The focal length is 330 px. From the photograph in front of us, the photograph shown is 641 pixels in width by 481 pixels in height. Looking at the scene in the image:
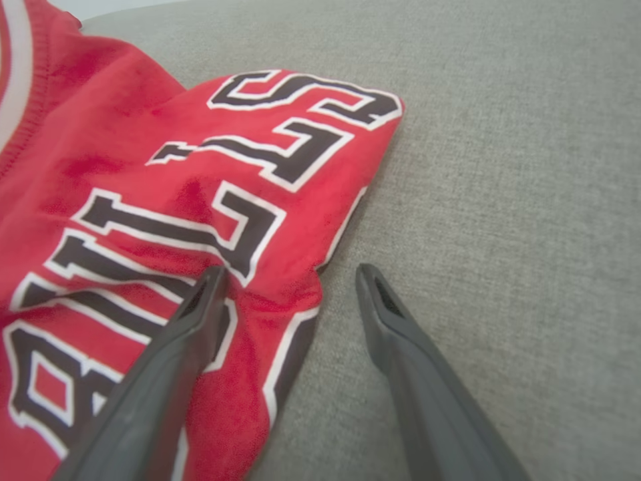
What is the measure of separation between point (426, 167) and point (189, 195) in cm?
7.7

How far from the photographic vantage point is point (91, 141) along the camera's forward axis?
0.348 ft

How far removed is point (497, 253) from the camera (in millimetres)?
92

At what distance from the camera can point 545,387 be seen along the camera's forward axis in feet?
0.243

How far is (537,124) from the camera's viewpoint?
115 mm

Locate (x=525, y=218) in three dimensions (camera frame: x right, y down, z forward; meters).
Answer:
(0.059, -0.006, 0.096)

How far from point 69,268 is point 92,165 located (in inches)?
1.53

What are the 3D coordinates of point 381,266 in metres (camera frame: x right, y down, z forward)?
(0.018, 0.008, 0.097)

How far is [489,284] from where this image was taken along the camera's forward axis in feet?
0.289

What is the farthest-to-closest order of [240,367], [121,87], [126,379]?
[121,87] > [240,367] > [126,379]

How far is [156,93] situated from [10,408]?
11.7 centimetres

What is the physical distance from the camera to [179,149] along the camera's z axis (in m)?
0.106

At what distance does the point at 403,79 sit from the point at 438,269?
93 millimetres

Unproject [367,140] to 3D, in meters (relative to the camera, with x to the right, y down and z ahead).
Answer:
(0.014, -0.031, 0.102)

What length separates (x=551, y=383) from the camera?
2.91 inches

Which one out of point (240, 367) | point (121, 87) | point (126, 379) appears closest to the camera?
point (126, 379)

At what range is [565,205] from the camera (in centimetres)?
9.6

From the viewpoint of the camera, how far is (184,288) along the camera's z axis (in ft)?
0.307

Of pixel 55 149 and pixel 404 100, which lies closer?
pixel 55 149

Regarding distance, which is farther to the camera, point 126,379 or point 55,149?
point 55,149

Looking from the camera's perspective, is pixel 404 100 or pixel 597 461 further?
pixel 404 100
